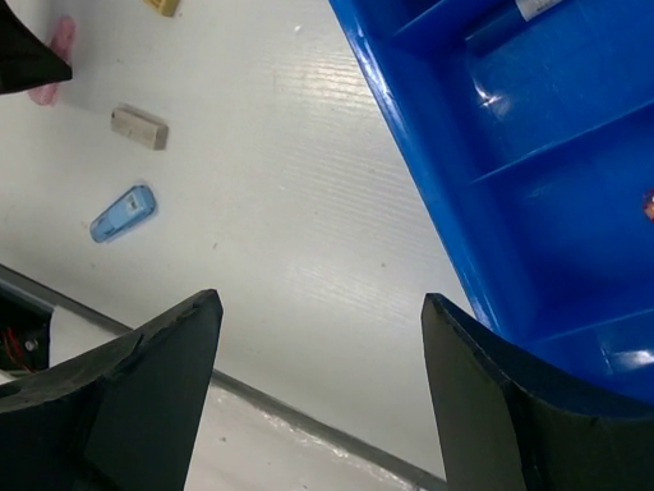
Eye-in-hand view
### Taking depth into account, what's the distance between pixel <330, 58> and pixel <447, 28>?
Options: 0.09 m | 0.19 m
0.09 m

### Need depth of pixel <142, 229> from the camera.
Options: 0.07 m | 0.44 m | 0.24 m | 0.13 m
0.44 m

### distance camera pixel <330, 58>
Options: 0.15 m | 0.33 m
0.33 m

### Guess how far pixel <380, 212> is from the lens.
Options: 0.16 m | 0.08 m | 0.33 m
0.33 m

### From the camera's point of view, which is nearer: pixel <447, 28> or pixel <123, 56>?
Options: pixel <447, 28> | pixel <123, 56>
pixel <447, 28>

